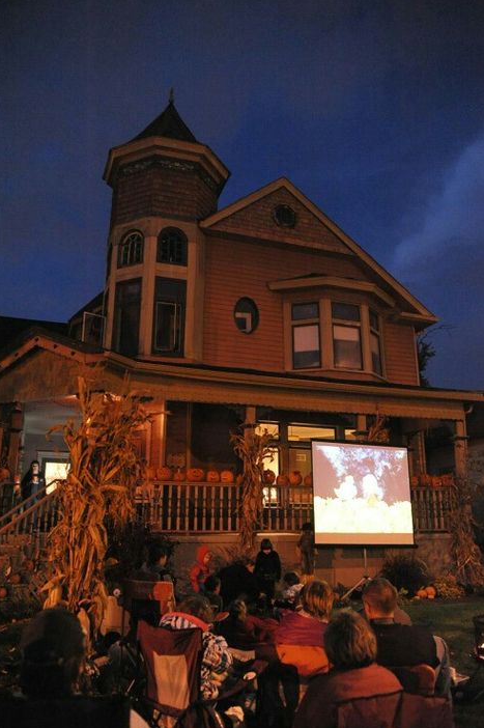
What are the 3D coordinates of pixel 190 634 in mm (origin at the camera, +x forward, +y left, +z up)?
(4005, 343, -1787)

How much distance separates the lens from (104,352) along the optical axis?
39.7 ft

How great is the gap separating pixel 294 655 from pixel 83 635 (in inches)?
98.9

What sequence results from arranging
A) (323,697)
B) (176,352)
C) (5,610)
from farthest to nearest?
(176,352) > (5,610) > (323,697)

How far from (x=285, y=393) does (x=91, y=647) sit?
9154 mm

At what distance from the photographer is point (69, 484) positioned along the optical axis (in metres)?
6.00

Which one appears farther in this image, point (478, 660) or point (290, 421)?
point (290, 421)

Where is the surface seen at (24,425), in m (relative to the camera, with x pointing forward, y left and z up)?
(15.83, 5.69, -1.61)

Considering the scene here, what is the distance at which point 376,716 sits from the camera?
2.36 m

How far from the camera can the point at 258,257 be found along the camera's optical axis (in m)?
17.7

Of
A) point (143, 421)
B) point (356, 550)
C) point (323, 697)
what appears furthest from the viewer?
point (356, 550)

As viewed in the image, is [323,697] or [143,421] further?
[143,421]

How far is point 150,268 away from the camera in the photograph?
1639cm

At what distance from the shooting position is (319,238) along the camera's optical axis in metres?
18.5

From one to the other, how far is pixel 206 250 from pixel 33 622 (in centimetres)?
1563

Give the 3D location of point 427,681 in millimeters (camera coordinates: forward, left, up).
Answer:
(3330, -1021, -1748)

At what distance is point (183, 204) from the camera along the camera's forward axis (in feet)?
56.1

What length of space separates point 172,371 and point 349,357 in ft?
19.9

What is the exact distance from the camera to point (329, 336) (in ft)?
55.4

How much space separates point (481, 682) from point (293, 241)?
543 inches

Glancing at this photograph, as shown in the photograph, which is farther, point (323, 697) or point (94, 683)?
point (94, 683)

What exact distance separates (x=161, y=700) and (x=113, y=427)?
8.95ft

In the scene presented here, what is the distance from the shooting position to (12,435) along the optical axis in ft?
44.3
